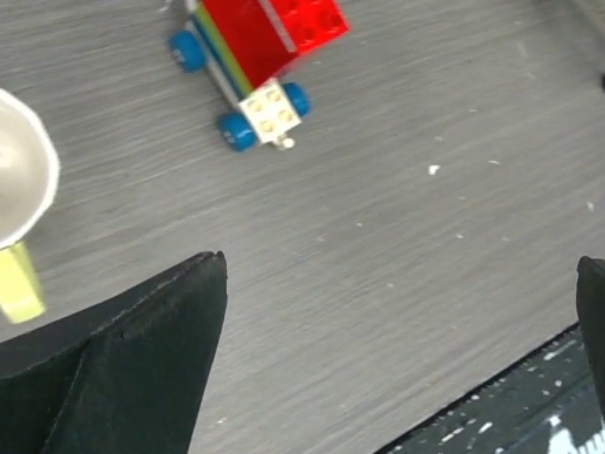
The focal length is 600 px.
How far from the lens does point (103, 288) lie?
16.53 inches

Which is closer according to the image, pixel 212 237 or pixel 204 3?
pixel 204 3

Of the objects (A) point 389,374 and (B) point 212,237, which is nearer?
(B) point 212,237

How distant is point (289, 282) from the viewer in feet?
1.506

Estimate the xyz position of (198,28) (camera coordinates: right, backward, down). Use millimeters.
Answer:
(-67, -401, -131)

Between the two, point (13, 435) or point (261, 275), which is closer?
point (13, 435)

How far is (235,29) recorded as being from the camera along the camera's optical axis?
0.344 metres

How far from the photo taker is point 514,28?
0.526 metres

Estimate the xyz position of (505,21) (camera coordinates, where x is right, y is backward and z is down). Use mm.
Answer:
(188, -522, -192)

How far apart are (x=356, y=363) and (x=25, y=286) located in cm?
25.2

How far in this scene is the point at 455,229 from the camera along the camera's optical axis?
506 mm

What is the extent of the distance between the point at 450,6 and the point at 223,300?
17.16 inches

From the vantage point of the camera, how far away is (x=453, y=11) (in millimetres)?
503

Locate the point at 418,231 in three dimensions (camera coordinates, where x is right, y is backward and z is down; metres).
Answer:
(0.098, -0.494, 0.004)

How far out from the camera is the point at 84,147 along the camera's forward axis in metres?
0.414

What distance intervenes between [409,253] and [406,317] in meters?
0.052

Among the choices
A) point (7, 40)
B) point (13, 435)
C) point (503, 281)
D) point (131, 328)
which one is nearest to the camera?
point (13, 435)

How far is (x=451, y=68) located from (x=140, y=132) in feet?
0.859

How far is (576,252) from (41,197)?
1.512 ft

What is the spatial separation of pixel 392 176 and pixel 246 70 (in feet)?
0.550

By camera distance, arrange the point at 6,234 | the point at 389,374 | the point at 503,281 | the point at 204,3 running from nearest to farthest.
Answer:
the point at 6,234 → the point at 204,3 → the point at 389,374 → the point at 503,281

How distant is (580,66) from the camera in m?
0.552

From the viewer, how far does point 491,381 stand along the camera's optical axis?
0.521 meters
